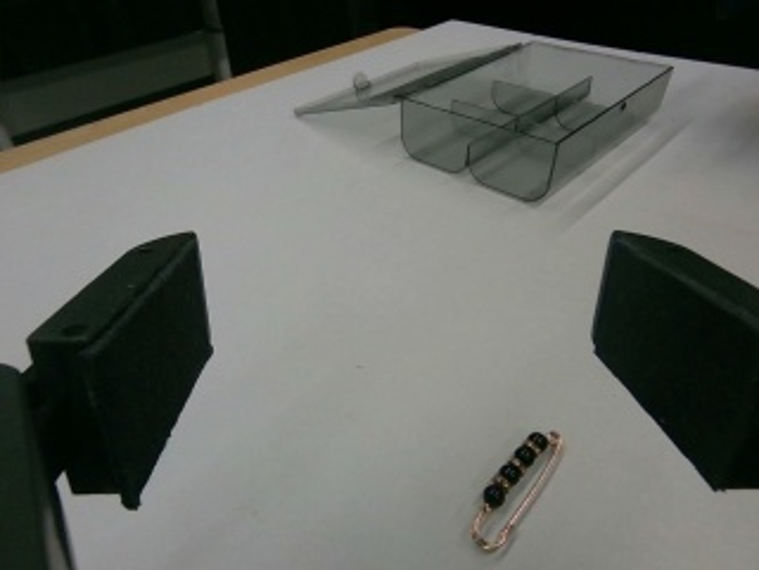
The distance between the lens and the gold safety pin seen at column 537, row 445 is 19 cm.
